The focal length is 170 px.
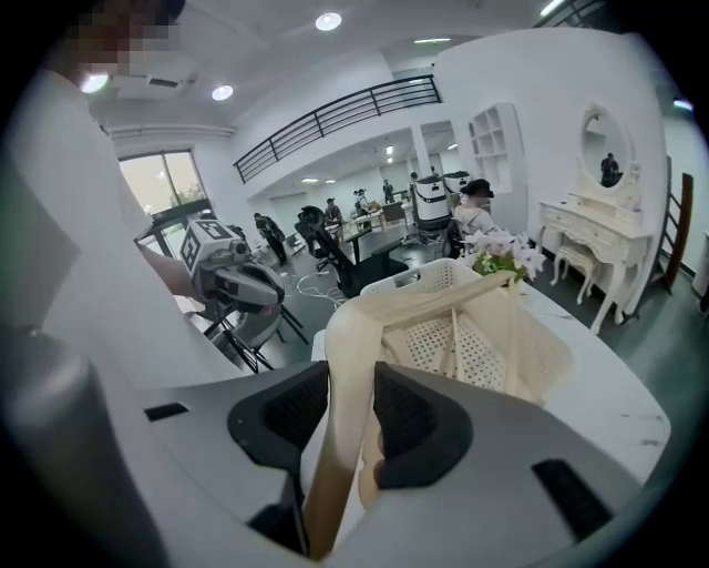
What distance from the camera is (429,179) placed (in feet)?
9.464

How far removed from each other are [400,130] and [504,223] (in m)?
3.235

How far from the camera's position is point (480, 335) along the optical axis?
325 mm

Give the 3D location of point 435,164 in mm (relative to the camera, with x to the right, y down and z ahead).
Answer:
(2472, -3477, 4086)

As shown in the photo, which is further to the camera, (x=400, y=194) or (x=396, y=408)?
(x=400, y=194)

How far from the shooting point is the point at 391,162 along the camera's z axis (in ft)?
15.306

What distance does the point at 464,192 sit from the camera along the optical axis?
1.191 meters

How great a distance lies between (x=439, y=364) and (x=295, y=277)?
11.335ft

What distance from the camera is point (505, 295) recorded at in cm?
23.4

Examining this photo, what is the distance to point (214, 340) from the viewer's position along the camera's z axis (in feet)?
4.407

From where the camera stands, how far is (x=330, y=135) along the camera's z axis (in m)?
3.442

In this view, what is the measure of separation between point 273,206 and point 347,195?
2.608m

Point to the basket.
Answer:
[546,345]

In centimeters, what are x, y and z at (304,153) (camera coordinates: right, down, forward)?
(-132.4, -344.1, 376.3)

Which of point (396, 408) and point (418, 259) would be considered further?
point (418, 259)

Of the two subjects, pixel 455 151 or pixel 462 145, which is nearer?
pixel 462 145

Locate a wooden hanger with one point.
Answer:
(352, 354)

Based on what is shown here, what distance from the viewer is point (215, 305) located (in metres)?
0.228

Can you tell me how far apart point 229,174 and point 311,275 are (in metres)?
4.406
